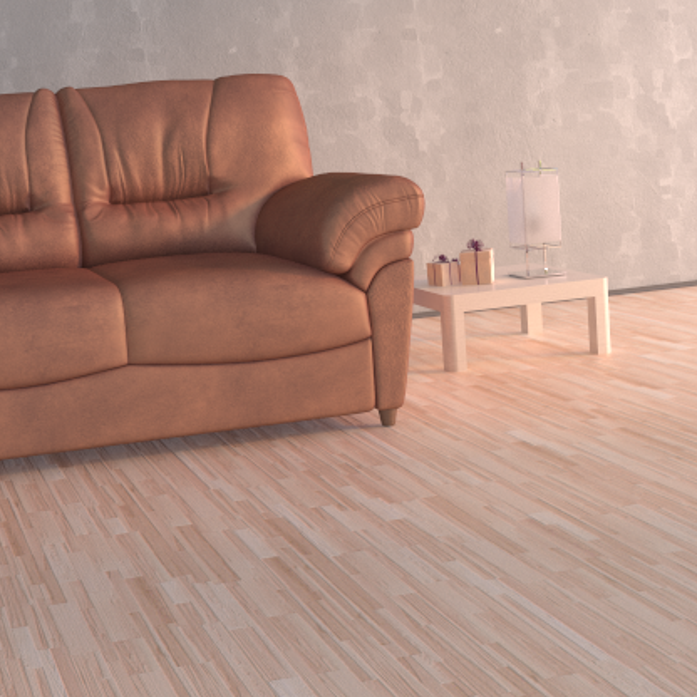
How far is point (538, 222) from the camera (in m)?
4.75
